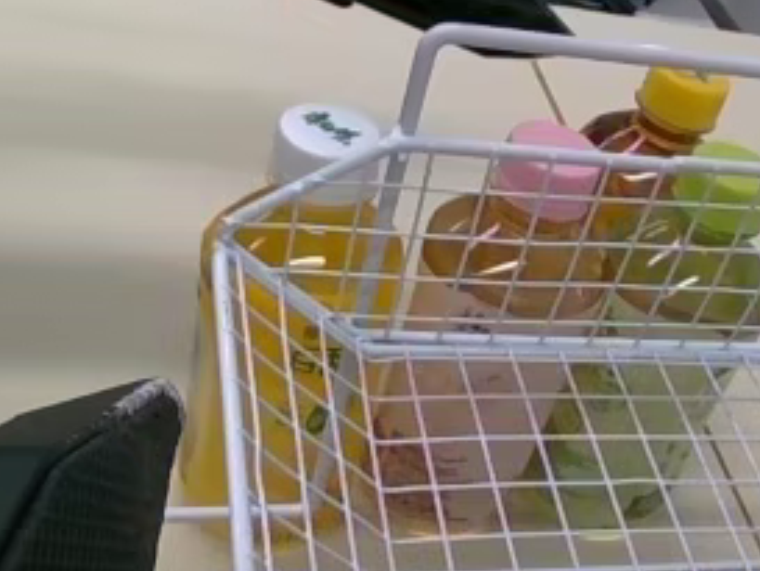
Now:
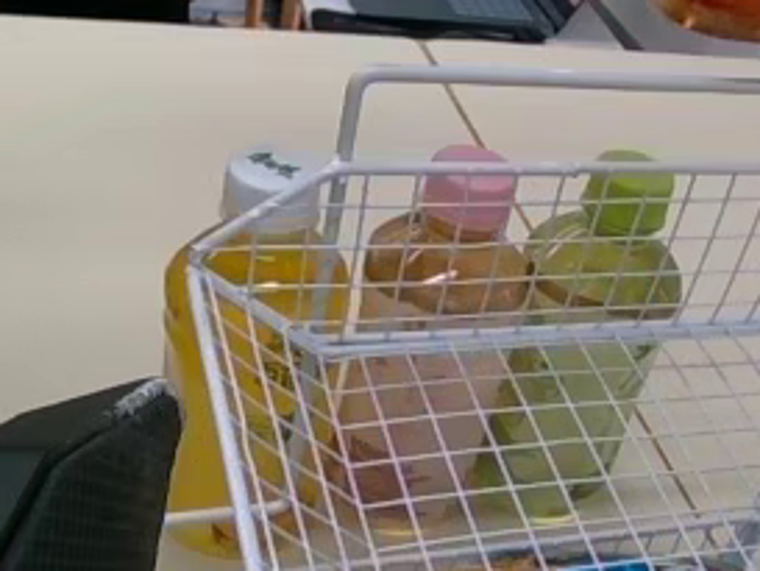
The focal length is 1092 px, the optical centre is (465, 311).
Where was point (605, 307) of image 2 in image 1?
[692, 324]
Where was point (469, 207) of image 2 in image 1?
[546, 198]
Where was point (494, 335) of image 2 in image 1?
[562, 345]
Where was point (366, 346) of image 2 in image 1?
[413, 347]
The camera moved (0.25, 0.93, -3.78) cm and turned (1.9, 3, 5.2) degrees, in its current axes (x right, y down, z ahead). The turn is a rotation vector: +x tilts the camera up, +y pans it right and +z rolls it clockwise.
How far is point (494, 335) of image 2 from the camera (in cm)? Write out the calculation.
Match in image 1: (562, 345)
Lens distortion: small
Without the rotation = (562, 345) rotated by (-1.9, -3, -5.2) degrees = (509, 375)
Disparity in y = 375 − 335 = 40 px
Pixels from centre = 375 − 311 = 64 px
Depth = (focal length × move down − pixels from centre × move ahead) / disparity = (1092 × 0.93 − 64 × (-3.78)) / 40 = (1015.56 − (-241.92)) / 40 = 1257.48 / 40 = 31.4 cm
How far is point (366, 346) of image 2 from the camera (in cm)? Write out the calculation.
Match in image 1: (413, 347)
Lens distortion: small
Without the rotation = (413, 347) rotated by (-1.9, -3, -5.2) degrees = (361, 391)
Disparity in y = 391 − 346 = 45 px
Pixels from centre = 391 − 311 = 80 px
Depth = (focal length × move down − pixels from centre × move ahead) / disparity = (1092 × 0.93 − 80 × (-3.78)) / 45 = (1015.56 − (-302.4)) / 45 = 1317.96 / 45 = 29.3 cm
